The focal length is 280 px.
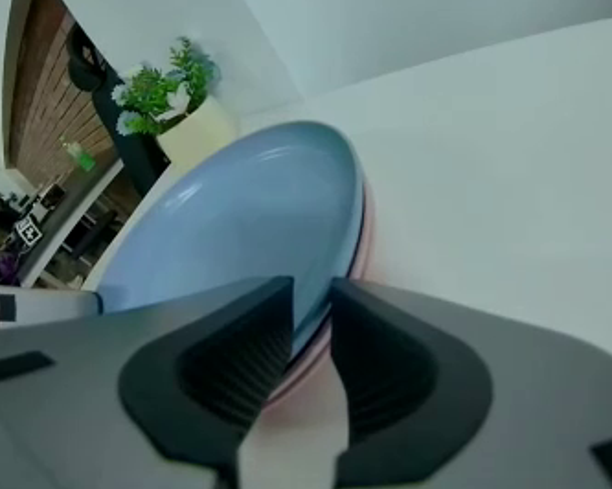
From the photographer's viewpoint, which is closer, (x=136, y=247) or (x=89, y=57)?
(x=136, y=247)

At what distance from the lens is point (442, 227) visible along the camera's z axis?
169 mm

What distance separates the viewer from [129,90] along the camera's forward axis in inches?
12.75

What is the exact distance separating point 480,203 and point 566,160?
6.7cm

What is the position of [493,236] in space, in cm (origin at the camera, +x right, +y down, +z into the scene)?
(10.9, 0.1, 14.7)

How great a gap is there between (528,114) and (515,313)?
15.5 cm

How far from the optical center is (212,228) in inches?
8.86

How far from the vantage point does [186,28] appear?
1.038 feet

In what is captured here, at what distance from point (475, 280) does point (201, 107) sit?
0.39 meters

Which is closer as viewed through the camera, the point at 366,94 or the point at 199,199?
the point at 199,199

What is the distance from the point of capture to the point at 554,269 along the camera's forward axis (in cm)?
12.0

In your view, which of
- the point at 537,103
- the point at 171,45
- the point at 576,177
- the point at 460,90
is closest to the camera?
the point at 576,177

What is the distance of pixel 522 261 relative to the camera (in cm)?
13.2

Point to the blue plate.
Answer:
(219, 227)

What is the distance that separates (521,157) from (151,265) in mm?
292

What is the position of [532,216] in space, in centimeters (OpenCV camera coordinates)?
(13.2, -0.8, 13.8)

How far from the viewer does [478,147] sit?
7.05 inches

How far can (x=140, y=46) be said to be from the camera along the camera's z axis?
377 millimetres
